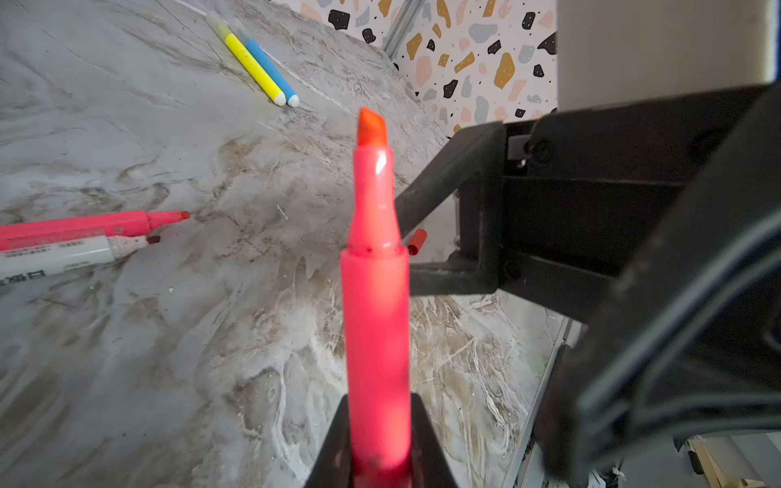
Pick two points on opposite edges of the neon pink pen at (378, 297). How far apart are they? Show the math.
Real size ≈ 1.4 cm
Endpoints: (342, 298), (409, 297)
Size in pixels = √((409 − 342)² + (298 − 297)²) = 67 px
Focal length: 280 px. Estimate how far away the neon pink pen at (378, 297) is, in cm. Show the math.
Depth = focal length × real size / size in pixels = 280 × 1.4 / 67 = 5.9 cm
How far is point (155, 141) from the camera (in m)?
0.225
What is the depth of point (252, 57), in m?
0.337
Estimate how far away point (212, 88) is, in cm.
29.0
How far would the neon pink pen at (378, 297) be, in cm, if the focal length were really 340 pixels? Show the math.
Depth = focal length × real size / size in pixels = 340 × 1.4 / 67 = 7.1 cm
